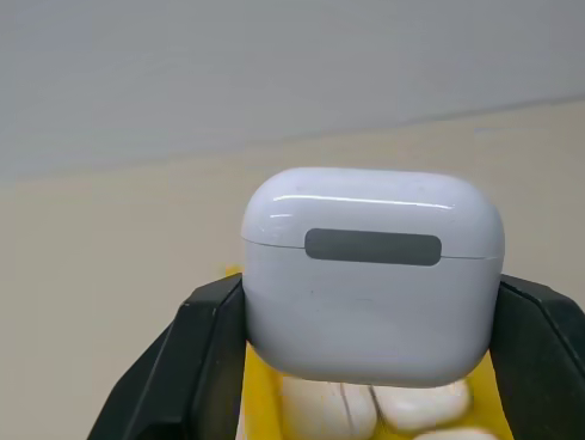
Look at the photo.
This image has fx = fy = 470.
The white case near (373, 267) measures 4.7 centimeters across.
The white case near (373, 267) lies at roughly 8.4 centimeters from the camera.
